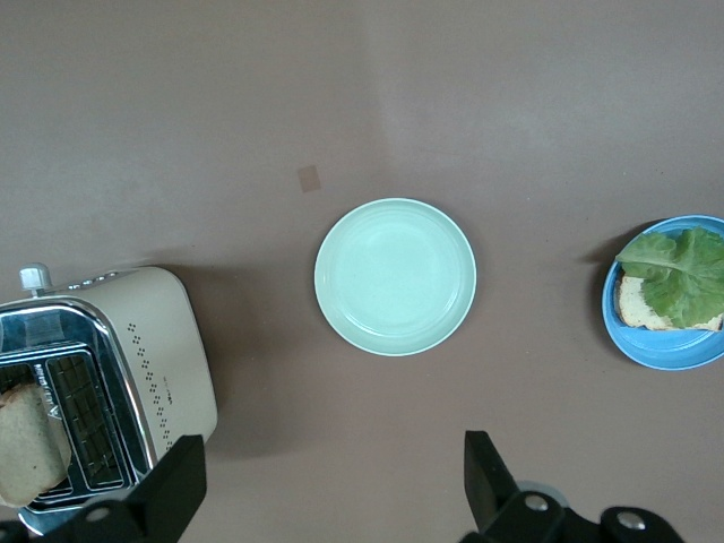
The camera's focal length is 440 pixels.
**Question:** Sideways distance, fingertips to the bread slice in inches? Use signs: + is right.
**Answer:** -12.0

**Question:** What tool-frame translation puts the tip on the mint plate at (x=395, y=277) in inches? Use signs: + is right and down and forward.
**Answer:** [1.9, -1.0, 15.7]

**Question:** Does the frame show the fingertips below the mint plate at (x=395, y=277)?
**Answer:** yes

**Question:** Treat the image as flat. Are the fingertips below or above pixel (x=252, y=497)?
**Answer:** above

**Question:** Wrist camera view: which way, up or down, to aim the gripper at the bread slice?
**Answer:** down

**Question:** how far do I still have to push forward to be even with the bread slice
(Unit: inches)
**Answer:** 9.2

